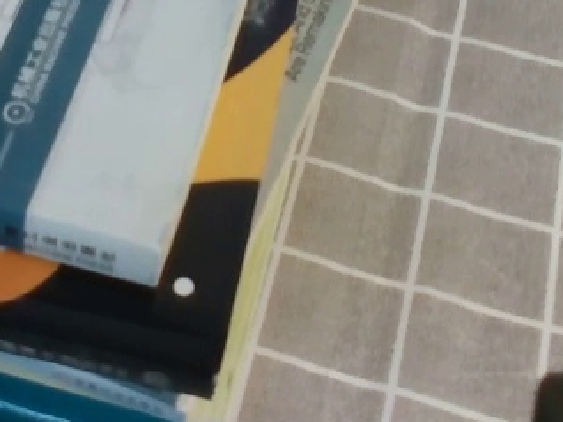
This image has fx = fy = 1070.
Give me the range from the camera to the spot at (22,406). 280 millimetres
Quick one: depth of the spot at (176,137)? 251 millimetres
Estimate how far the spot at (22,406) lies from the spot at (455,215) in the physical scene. 190 millimetres
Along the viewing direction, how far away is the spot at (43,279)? 243 millimetres
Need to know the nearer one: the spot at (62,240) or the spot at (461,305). the spot at (62,240)
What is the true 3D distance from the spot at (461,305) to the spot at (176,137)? 172 millimetres
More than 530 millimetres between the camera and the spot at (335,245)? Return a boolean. false
